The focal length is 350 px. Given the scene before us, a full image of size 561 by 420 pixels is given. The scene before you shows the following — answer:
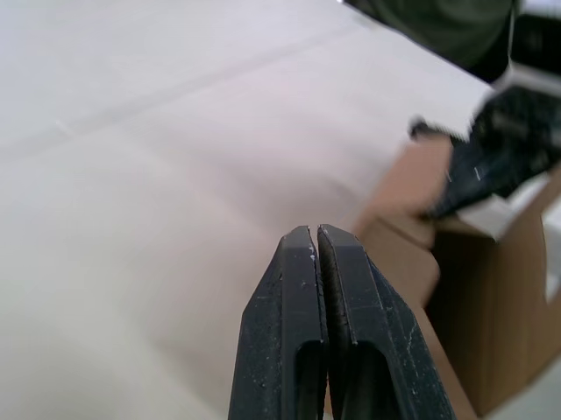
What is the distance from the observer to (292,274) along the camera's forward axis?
0.230 ft

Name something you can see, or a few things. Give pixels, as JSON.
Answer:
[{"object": "box", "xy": [478, 290]}]

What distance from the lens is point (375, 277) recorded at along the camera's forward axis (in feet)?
0.228

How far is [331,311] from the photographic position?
0.065 m

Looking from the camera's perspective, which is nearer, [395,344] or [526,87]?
[395,344]

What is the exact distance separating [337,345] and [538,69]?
0.677ft

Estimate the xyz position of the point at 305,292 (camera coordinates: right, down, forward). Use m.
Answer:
(0.005, 0.016, 0.066)

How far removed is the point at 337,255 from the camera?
2.89 inches

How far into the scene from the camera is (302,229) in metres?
0.093

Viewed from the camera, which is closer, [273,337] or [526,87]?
[273,337]

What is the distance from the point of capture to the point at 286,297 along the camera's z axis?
0.212 ft

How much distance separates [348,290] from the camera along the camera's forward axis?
0.212 ft

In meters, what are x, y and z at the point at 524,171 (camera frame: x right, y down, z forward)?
(0.129, -0.021, 0.181)

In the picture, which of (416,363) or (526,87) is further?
(526,87)

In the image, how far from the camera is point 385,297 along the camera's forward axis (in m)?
0.066

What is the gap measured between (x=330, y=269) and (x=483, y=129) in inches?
6.74
